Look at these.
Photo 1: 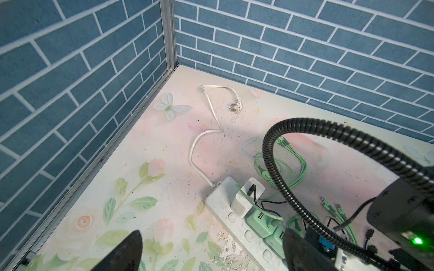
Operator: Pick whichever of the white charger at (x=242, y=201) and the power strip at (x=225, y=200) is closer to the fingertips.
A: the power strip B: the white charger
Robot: B
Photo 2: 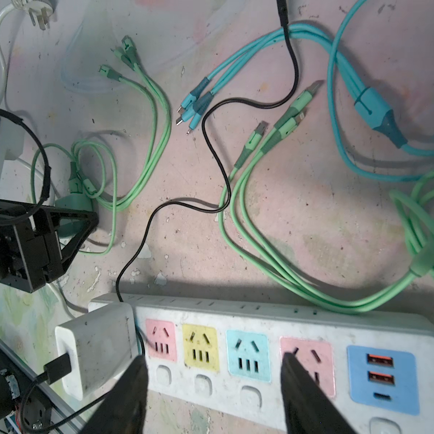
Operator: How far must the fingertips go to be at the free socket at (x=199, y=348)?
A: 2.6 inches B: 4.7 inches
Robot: B
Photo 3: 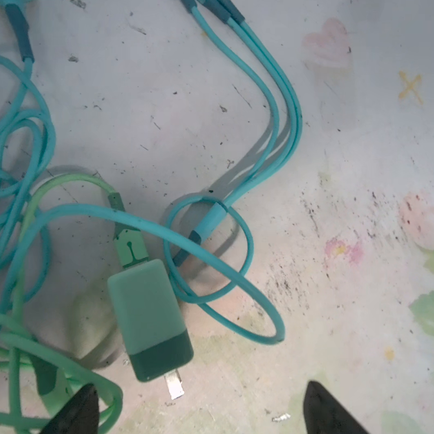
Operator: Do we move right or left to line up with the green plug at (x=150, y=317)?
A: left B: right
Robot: A
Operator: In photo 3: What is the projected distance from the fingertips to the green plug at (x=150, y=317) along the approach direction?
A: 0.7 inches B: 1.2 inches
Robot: B
